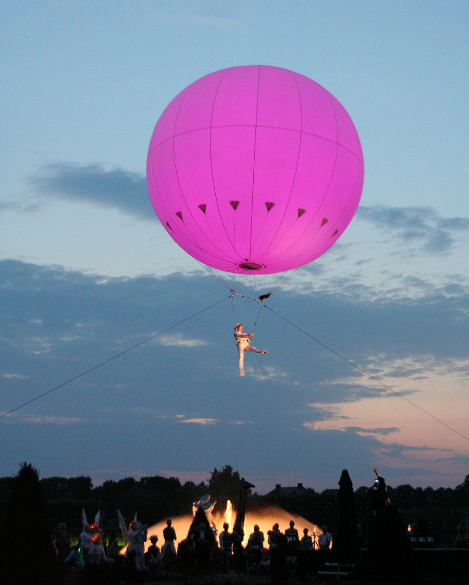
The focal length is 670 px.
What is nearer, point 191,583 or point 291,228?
point 191,583

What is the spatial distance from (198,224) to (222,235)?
2.22ft

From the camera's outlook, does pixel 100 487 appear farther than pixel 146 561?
Yes

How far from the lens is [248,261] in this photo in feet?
60.6

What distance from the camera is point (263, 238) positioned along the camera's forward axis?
1736 centimetres

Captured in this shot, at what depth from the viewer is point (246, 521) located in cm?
4369

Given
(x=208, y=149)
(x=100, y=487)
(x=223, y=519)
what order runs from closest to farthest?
(x=208, y=149)
(x=223, y=519)
(x=100, y=487)

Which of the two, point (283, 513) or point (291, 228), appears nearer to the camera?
point (291, 228)

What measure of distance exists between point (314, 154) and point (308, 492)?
132ft

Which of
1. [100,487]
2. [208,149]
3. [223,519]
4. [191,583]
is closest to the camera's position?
[191,583]

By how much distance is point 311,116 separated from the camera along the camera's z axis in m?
16.7

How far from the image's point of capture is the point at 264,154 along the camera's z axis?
16250 mm

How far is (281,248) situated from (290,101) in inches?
148

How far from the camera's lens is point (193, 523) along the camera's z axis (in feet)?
55.3

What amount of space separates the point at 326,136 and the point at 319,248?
338cm

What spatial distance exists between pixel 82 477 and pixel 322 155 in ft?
202

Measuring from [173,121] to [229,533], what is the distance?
1096 centimetres

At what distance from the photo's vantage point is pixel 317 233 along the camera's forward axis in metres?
17.8

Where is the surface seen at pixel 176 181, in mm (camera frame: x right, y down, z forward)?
(-1490, -2847, 17172)

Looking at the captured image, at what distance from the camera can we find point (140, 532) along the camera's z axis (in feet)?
56.2

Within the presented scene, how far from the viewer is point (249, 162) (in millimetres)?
16297

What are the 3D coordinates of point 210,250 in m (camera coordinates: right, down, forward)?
(-0.65, -1.15, 18.36)

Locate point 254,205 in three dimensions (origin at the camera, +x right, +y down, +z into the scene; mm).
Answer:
(486, -2179, 16641)
